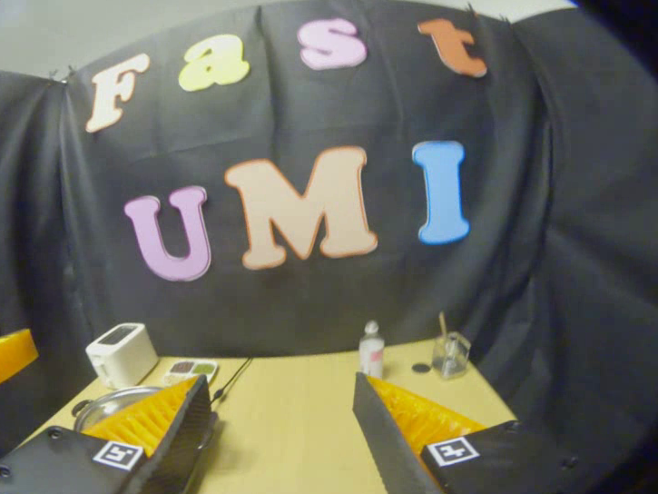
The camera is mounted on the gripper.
The spot at [357, 108] closer than the spot at [347, 400]?
=> no
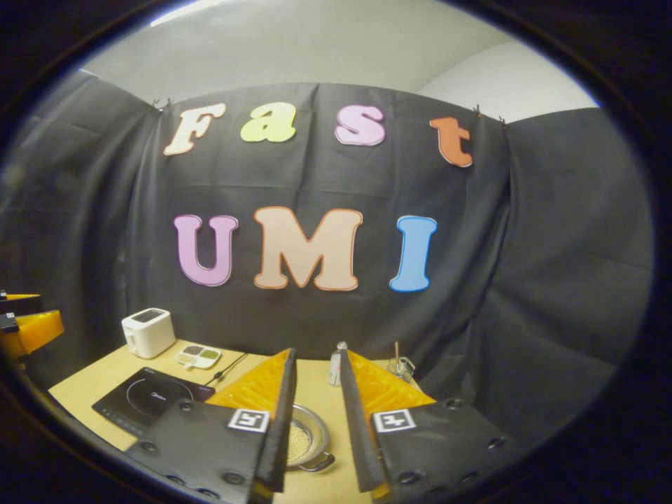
The spot at [421, 300] closer than the spot at [162, 367]?
=> no
